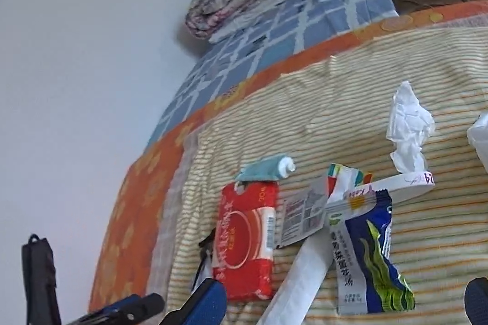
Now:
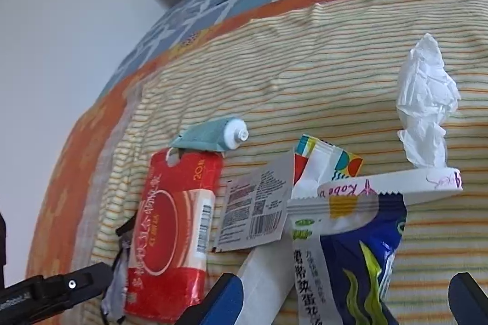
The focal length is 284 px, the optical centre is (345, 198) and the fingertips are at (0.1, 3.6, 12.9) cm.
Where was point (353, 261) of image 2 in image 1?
[364, 232]
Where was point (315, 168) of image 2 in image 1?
[342, 183]
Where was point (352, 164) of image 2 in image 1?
[365, 178]
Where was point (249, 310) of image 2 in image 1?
[304, 278]
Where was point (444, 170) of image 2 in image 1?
[418, 173]
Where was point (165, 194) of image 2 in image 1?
[238, 213]
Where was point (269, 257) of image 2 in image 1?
[316, 241]
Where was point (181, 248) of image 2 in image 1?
[255, 246]
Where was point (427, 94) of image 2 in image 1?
[405, 125]
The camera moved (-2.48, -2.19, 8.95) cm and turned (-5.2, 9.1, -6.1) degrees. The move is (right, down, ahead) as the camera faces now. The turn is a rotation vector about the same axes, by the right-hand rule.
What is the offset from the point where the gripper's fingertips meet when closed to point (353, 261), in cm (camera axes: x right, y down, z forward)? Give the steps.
Match in image 1: (364, 232)
Lens distortion: small
Without the rotation = (364, 232) rotated by (5.2, -9.1, 6.1) degrees = (317, 206)
Shift in y = 206 - 261 = -55 px
Pixels from centre = 206 - 198 = 8 px
Depth = (focal length * move down - pixels from centre * move ahead) / shift = (284 * (-2.19) - 8 * 8.95) / (-55) = (-621.96 - 71.6) / (-55) = -693.56 / (-55) = 12.6 cm
Right of the camera = (x - centre x) * depth / focal length = (353 - 345) * 12.6 / 284 = 0.4 cm
Down from the camera = (y - centre y) * depth / focal length = (261 - 198) * 12.6 / 284 = 2.8 cm
From the fingertips = (right, down, depth) - fingertips = (0.4, 2.8, 12.6) - (0.1, 3.6, 12.9) = (0.3, -0.8, -0.3) cm
Between the fingers? yes
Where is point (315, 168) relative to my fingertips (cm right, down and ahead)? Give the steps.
Match in image 1: (342, 183)
Lens distortion: small
Without the rotation = (342, 183) rotated by (5.2, -9.1, 6.1) degrees = (299, 154)
Shift in x = 299 - 315 = -16 px
Pixels from centre = 299 - 345 = -46 px
Depth = (focal length * move right - pixels from centre * move ahead) / shift = (284 * (-2.48) - (-46) * 8.95) / (-16) = (-704.32 - (-411.7)) / (-16) = -292.62 / (-16) = 18.3 cm
Right of the camera = (x - centre x) * depth / focal length = (315 - 345) * 18.3 / 284 = -1.9 cm
Down from the camera = (y - centre y) * depth / focal length = (168 - 198) * 18.3 / 284 = -1.9 cm
From the fingertips = (right, down, depth) - fingertips = (-1.9, -1.9, 18.3) - (0.1, 3.6, 12.9) = (-2.0, -5.5, 5.4) cm
Between the fingers? no
